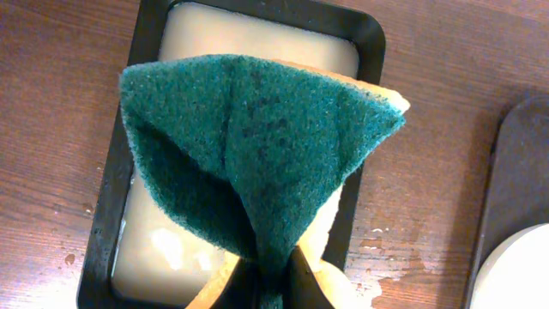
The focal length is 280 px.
Q1. How wide is the green sponge, so I know how far to open the claw in cm? Round it.
A1. About 6 centimetres.

Q2. What's the distance from my viewpoint to the green sponge in cm? Round it.
A2. About 8 centimetres.

Q3. what depth is the small black tray at (338, 21) at
In cm, please. Round it.
A3. About 23 centimetres.

